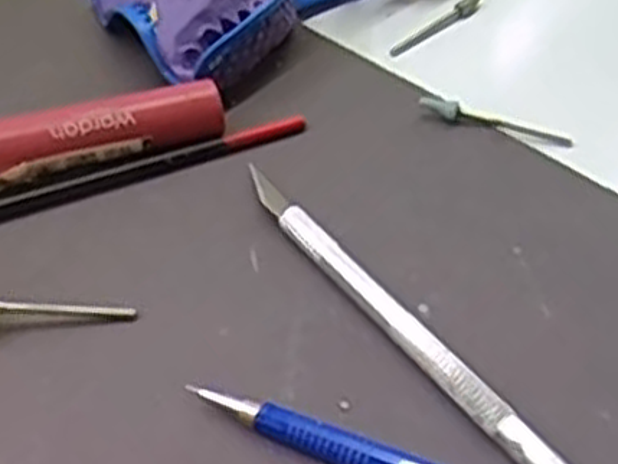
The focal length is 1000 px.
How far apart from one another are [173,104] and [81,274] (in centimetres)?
5.8

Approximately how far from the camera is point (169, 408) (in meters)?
0.243

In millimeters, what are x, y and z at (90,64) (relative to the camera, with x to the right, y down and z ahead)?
(-70, -55, 339)

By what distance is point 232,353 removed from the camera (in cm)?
25.4

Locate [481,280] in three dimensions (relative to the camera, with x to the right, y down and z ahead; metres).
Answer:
(0.046, 0.013, 0.265)

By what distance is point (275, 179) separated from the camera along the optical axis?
0.293 m

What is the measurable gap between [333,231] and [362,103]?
64 mm

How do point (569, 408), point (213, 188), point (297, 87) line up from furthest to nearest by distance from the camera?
point (297, 87), point (213, 188), point (569, 408)

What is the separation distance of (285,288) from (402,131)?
0.233 feet

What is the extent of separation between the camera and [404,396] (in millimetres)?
242

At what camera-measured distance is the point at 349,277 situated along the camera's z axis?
262mm

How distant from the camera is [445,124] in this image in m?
0.310

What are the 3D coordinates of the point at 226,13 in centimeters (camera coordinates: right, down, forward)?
(-2.6, -7.0, 32.9)

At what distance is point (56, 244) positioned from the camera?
281mm

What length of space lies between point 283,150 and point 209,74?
0.112 ft

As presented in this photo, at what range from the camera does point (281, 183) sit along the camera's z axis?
292 millimetres

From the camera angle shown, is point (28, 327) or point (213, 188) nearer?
point (28, 327)

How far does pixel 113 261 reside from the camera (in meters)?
0.277

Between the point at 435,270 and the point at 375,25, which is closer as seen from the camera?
the point at 435,270

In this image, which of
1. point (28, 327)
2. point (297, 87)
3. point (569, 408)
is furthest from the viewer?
point (297, 87)

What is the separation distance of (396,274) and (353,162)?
0.152 ft

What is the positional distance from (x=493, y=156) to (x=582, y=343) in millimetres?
73

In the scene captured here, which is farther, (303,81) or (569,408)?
(303,81)
